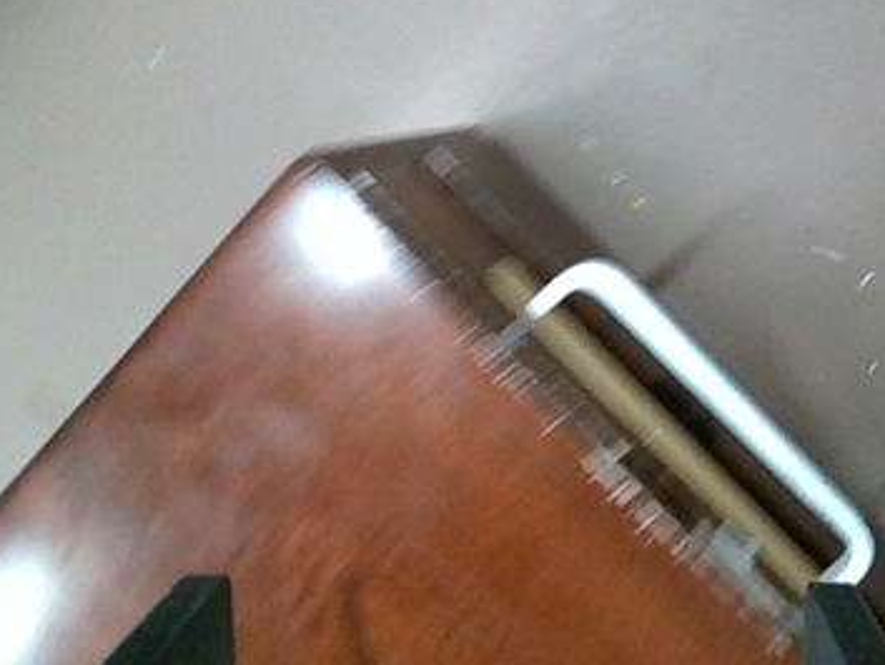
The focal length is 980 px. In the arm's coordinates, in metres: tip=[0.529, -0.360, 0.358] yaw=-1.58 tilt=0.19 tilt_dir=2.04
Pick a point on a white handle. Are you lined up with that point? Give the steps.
White handle: pixel (605, 282)
Spot straight below the gripper: (648, 305)
Error right in the picture ≈ -0.016 m
Error up in the picture ≈ 0.008 m
Picture right, in the arm's axes = (cos(yaw), sin(yaw)) = (cos(-1.58), sin(-1.58)) = (-0.009, -1.000)
Picture up, in the arm's axes = (-sin(yaw), cos(yaw)) = (1.000, -0.009)
Move = error right · picture right + error up · picture up = -0.016 · (-0.009, -1.000) + 0.008 · (1.000, -0.009) = (0.008, 0.016) m
New position = tip + move = (0.529, -0.360) + (0.008, 0.016) = (0.537, -0.344) m
Distance to move = √(0.008² + 0.016²) = 0.018 m
Lined up (within 0.02 m)? 0.018 < 0.02, so yes
